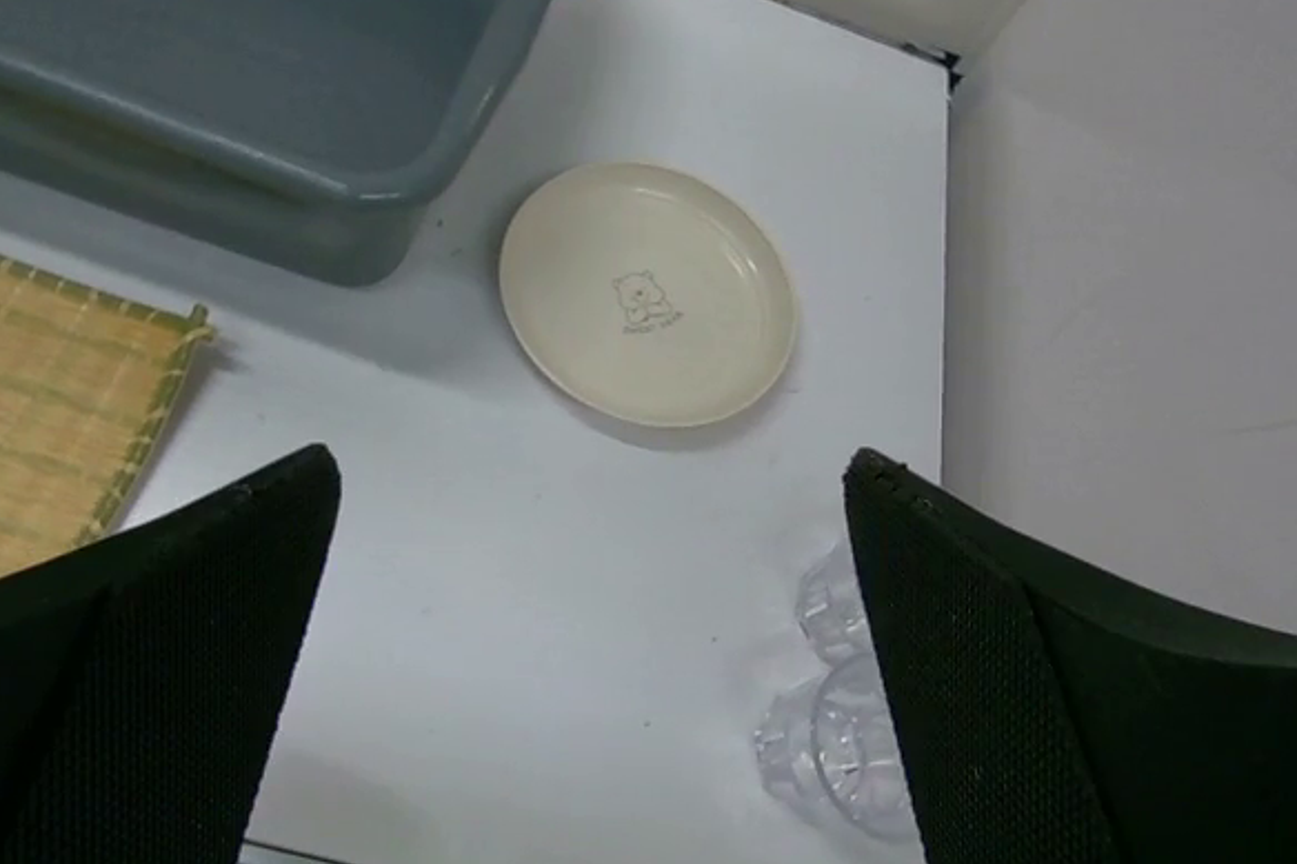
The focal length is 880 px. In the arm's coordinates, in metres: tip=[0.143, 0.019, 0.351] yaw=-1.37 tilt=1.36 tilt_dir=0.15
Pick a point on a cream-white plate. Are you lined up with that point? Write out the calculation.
Cream-white plate: pixel (651, 300)
Spot straight below the gripper: (453, 689)
Error right in the image ≈ 0.108 m
Error up in the image ≈ 0.249 m
Image right, in the arm's axes = (cos(yaw), sin(yaw)) = (cos(-1.37), sin(-1.37)) = (0.199, -0.980)
Image up, in the arm's axes = (-sin(yaw), cos(yaw)) = (0.980, 0.199)
Move = error right × image right + error up × image up = 0.108 × (0.199, -0.980) + 0.249 × (0.980, 0.199) = (0.266, -0.056) m
Target = tip + move = (0.143, 0.019) + (0.266, -0.056) = (0.409, -0.037) m
Length of the move = √(0.266² + (-0.056)²) = 0.272 m
Lined up (within 0.02 m)? 0.272 ≥ 0.02, so no
